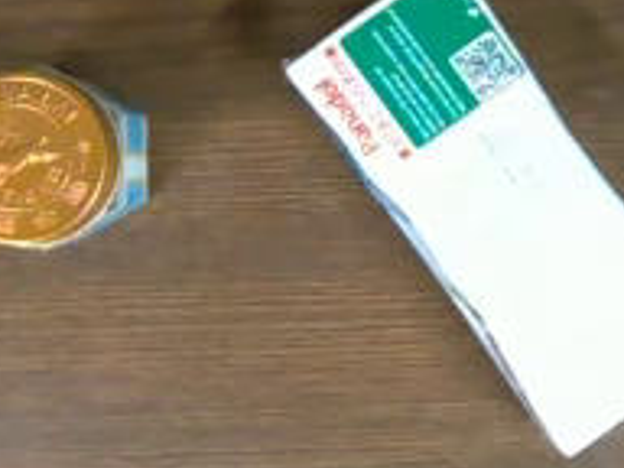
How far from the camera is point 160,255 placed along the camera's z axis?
0.970 feet

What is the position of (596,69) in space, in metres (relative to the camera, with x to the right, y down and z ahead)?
(0.079, -0.046, 0.286)

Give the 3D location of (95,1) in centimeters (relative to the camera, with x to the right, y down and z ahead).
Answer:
(-5.8, -6.4, 29.2)

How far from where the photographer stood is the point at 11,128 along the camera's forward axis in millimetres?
241

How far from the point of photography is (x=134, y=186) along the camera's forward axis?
0.276 metres

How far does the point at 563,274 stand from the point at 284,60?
96 mm

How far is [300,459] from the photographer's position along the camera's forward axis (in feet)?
0.974

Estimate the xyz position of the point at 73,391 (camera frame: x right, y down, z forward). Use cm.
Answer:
(-6.3, 4.2, 29.9)

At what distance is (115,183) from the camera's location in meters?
0.247

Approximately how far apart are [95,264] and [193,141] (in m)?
0.042

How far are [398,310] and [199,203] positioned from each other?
0.062 metres

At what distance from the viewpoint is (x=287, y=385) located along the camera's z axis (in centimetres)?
29.6

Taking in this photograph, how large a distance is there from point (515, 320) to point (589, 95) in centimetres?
7.0

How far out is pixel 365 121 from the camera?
0.261 meters

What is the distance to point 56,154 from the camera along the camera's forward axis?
0.242 meters

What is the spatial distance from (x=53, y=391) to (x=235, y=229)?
2.57 inches

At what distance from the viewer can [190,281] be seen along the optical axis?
29.6 centimetres

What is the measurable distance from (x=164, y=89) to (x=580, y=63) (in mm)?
115
